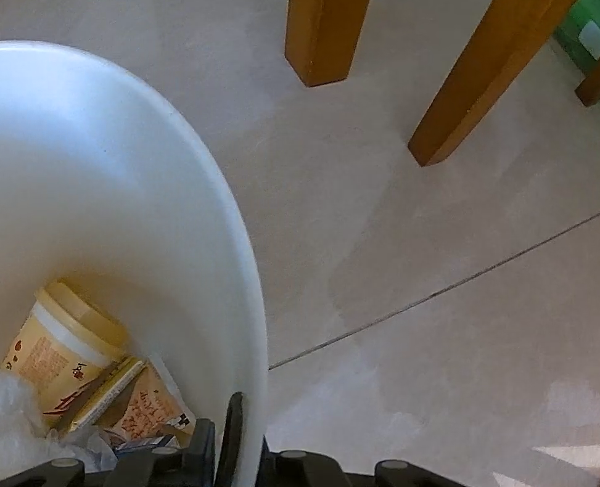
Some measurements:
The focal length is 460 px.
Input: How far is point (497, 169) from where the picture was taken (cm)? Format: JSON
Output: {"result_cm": 46.7}
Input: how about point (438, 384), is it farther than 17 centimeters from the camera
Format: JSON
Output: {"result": true}
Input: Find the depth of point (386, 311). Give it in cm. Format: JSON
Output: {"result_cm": 37.4}
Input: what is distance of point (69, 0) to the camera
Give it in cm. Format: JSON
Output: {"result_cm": 47.1}
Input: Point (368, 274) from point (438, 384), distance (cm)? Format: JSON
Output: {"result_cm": 11.1}
